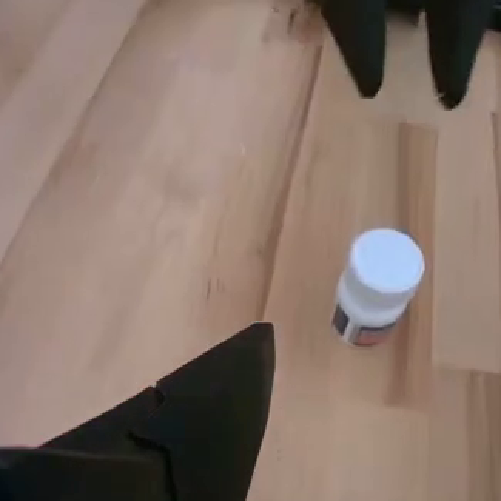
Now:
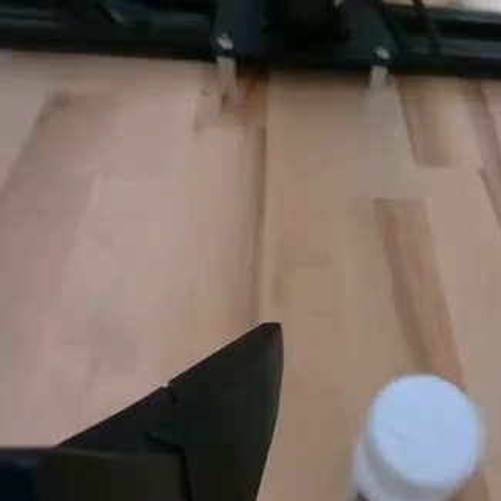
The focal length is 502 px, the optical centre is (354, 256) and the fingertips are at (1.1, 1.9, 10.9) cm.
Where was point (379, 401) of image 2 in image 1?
[359, 239]
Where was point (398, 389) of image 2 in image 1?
[375, 232]
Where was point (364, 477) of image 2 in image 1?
[342, 293]
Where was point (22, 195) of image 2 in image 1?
[124, 69]
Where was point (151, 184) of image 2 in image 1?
[223, 77]
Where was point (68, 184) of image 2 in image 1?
[158, 65]
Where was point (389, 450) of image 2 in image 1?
[360, 268]
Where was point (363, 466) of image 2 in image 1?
[342, 286]
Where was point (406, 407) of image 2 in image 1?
[377, 244]
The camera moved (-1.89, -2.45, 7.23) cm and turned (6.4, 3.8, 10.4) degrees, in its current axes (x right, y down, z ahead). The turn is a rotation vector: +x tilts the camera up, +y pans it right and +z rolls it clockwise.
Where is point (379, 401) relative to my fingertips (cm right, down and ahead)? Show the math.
In image 1: (359, 239)
Lens distortion: small
With the camera's turn undone = (359, 239) rotated by (-6.4, -3.8, -10.4) degrees = (328, 297)
Disparity in y = 297 - 401 = -104 px
Pixels from centre = 297 - 256 = 41 px
Depth = (focal length * move down - pixels from centre * move ahead) / disparity = (502 * (-2.45) - 41 * 7.23) / (-104) = (-1229.9 - 296.43) / (-104) = -1526.33 / (-104) = 14.7 cm
Right of the camera = (x - centre x) * depth / focal length = (379 - 354) * 14.7 / 502 = 0.7 cm
Down from the camera = (y - centre y) * depth / focal length = (401 - 256) * 14.7 / 502 = 4.2 cm
From the fingertips = (right, down, depth) - fingertips = (0.7, 4.2, 14.7) - (1.1, 1.9, 10.9) = (-0.4, 2.3, 3.8) cm
Is that point where the fingertips would close? no
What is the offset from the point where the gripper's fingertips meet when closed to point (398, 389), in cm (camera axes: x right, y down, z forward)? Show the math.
In image 1: (375, 232)
Lens distortion: small
With the camera's turn undone = (375, 232) rotated by (-6.4, -3.8, -10.4) degrees = (342, 287)
Disparity in y = 287 - 389 = -102 px
Pixels from centre = 287 - 256 = 31 px
Depth = (focal length * move down - pixels from centre * move ahead) / disparity = (502 * (-2.45) - 31 * 7.23) / (-102) = (-1229.9 - 224.13) / (-102) = -1454.03 / (-102) = 14.3 cm
Right of the camera = (x - centre x) * depth / focal length = (398 - 354) * 14.3 / 502 = 1.3 cm
Down from the camera = (y - centre y) * depth / focal length = (389 - 256) * 14.3 / 502 = 3.8 cm
From the fingertips = (right, down, depth) - fingertips = (1.3, 3.8, 14.3) - (1.1, 1.9, 10.9) = (0.2, 1.9, 3.4) cm
Is that point where the fingertips would close? no
